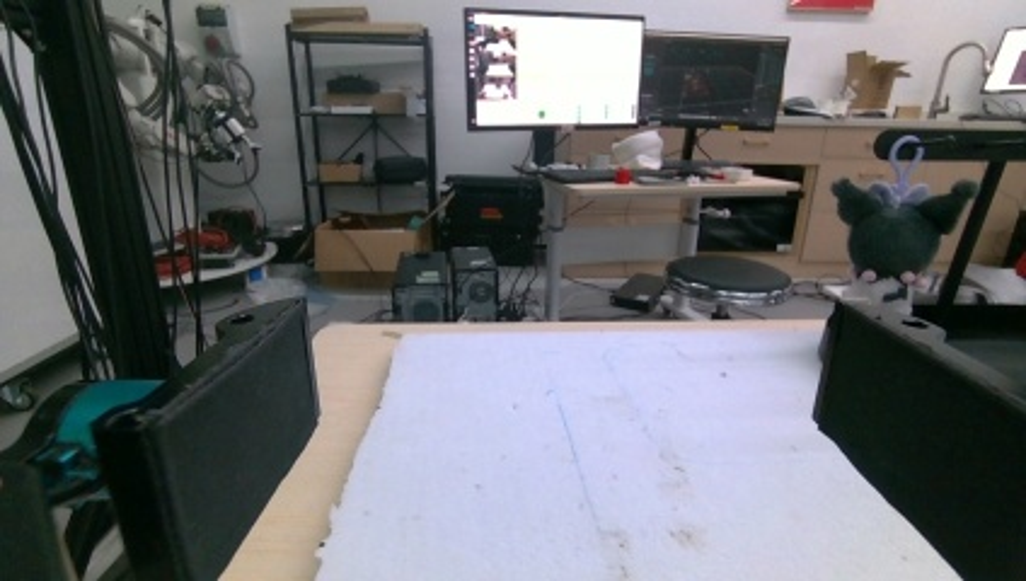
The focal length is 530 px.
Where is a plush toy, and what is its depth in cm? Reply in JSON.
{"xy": [898, 219], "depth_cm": 42.6}
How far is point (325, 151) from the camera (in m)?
3.114
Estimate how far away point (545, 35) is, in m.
1.662
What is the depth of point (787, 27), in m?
2.958
